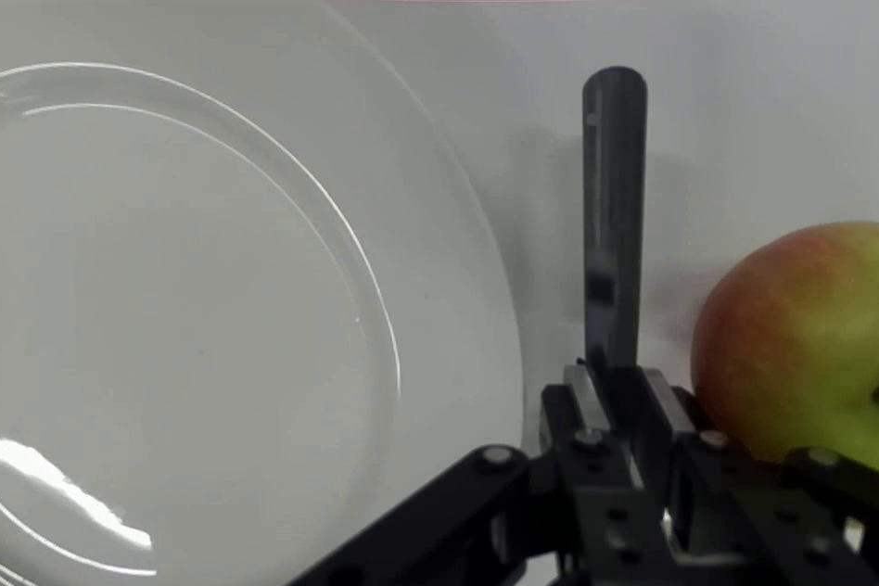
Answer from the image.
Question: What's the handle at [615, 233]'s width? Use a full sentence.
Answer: A gripper closing on the handle at [615, 233] needs an opening of about 1.5 cm.

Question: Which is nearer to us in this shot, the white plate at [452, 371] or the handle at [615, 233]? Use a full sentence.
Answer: From the camera's viewpoint, the closer of the white plate at [452, 371] and the handle at [615, 233] is the handle.

